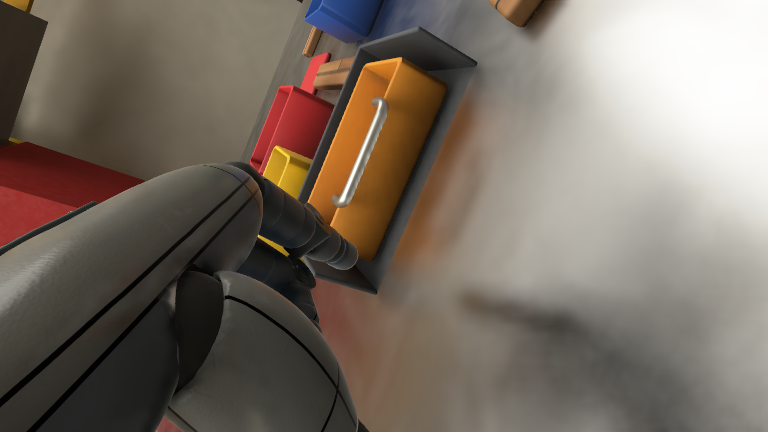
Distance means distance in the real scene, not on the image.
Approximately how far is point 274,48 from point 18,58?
1534mm

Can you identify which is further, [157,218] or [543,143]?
[543,143]

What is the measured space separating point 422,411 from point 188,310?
0.137 metres

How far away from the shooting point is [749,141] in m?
0.111

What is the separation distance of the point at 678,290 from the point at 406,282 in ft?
0.437

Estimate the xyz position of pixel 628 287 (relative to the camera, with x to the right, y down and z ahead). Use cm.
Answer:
(6.9, 2.0, 12.6)

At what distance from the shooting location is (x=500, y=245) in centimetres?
17.8

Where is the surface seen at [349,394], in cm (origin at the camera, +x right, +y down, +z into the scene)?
(-0.7, 3.8, 9.6)

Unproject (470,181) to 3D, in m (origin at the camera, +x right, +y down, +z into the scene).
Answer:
(0.041, -0.016, 0.210)

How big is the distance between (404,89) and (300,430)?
0.197 meters

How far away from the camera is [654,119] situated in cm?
13.6

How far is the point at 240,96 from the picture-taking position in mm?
3334

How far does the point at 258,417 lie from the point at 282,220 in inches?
2.94

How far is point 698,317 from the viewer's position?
10.8 cm

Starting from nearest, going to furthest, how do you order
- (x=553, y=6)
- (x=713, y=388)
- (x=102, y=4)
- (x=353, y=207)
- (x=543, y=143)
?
(x=713, y=388)
(x=543, y=143)
(x=553, y=6)
(x=353, y=207)
(x=102, y=4)

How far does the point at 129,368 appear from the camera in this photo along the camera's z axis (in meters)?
0.061

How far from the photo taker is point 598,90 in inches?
6.29

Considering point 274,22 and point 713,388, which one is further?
point 274,22

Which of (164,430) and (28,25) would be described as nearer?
(164,430)

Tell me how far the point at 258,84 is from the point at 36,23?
1.324m

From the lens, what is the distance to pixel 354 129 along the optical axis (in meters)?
0.304

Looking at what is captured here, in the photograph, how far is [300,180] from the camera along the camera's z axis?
0.320m

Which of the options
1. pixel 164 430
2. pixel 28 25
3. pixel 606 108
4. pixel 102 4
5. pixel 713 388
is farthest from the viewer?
pixel 102 4
